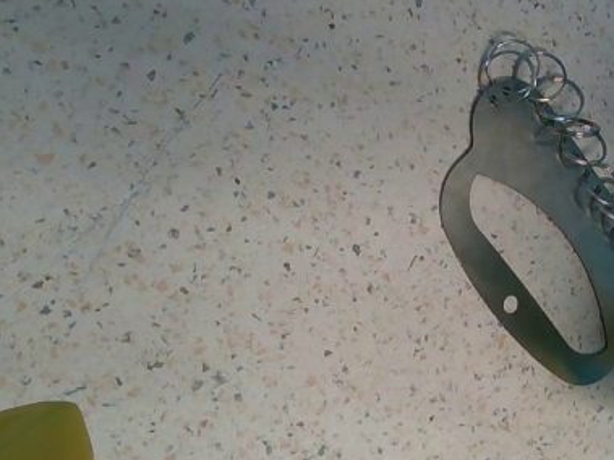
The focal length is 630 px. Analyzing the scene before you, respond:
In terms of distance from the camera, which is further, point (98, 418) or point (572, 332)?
point (572, 332)

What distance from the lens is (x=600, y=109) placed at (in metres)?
0.28

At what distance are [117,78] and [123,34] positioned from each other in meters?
0.01

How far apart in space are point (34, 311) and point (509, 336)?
179 mm

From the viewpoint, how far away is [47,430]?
0.296 ft

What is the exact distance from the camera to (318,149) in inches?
9.27

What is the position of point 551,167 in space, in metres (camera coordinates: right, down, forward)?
(0.109, -0.028, 0.271)

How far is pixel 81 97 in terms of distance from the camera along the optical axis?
210 millimetres

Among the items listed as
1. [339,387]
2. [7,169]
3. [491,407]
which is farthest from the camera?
[491,407]

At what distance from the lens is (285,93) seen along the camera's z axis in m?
0.23

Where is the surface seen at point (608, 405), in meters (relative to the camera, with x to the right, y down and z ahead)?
(0.139, 0.081, 0.278)

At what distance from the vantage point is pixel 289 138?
23.2 centimetres

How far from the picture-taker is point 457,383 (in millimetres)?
253

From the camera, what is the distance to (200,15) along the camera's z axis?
22.2cm

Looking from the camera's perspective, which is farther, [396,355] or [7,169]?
[396,355]

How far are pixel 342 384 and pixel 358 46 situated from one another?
0.13 m

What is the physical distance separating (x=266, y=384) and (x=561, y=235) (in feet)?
0.47

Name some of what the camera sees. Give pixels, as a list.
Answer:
- keyring (493, 238)
